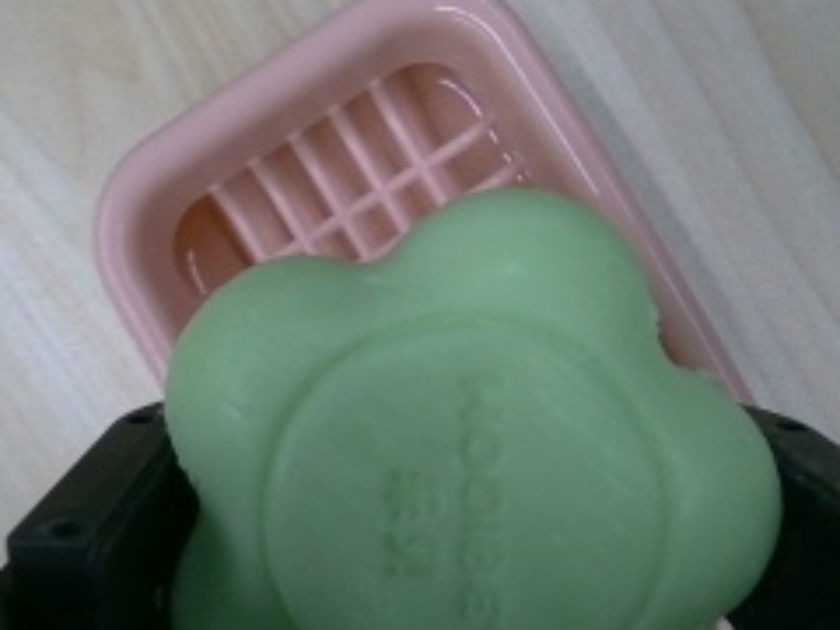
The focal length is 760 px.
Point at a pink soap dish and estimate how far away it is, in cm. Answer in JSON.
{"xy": [407, 113], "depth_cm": 14.2}
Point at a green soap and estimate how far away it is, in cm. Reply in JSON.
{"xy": [488, 488], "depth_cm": 6.9}
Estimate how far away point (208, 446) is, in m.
0.073
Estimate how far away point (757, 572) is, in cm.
7.8
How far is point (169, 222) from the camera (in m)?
0.136
